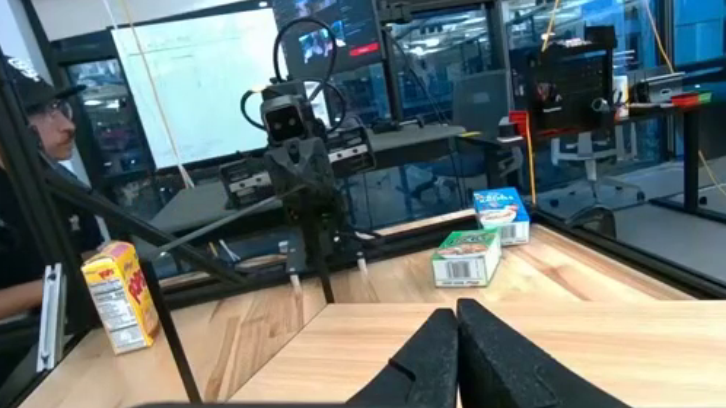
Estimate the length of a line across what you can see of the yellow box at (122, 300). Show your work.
Physical size ~ 12.9 cm
Edges: (105, 248), (138, 348)
Size in the image = sqrt((138 - 105)**2 + (348 - 248)**2) = 105 px
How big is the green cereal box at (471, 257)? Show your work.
Physical size ~ 9.6 cm
Edges: (432, 257), (500, 257)
Size in the image = 500 - 432 = 68 px
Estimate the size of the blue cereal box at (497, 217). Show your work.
Physical size ~ 7.2 cm
Edges: (479, 219), (526, 214)
Size in the image = sqrt((526 - 479)**2 + (219 - 214)**2) = 47 px
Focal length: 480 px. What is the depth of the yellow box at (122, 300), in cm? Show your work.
Distance from the camera = focal length * physical size / size in the image = 480 * 12.9 / 105 = 59.0 cm
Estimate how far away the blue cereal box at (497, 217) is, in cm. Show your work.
Distance from the camera = focal length * physical size / size in the image = 480 * 7.2 / 47 = 73.5 cm
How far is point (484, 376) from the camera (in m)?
0.08
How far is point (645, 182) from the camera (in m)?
3.62
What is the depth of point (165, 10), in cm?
298.6
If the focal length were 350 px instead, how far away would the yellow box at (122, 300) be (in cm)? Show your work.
Distance from the camera = focal length * physical size / size in the image = 350 * 12.9 / 105 = 43.0 cm
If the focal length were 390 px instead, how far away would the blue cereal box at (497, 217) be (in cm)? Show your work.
Distance from the camera = focal length * physical size / size in the image = 390 * 7.2 / 47 = 59.7 cm
